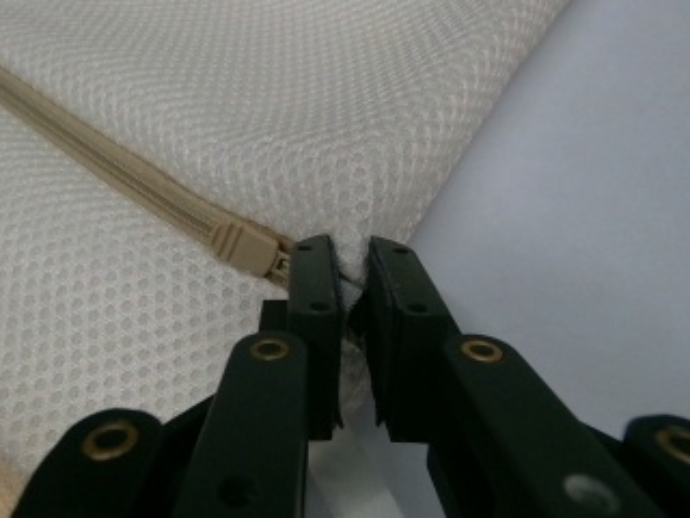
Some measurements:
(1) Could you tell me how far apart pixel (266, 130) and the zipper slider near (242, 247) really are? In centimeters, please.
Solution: 3.9 centimeters
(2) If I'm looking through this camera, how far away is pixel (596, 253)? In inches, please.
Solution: Depth: 5.1 inches.
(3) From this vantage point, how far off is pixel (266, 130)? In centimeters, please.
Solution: It's roughly 13.5 centimeters from the lens.
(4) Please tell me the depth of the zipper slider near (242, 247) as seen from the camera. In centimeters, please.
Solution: The depth is 11.7 centimeters.
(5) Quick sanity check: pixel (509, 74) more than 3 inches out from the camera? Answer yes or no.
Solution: yes
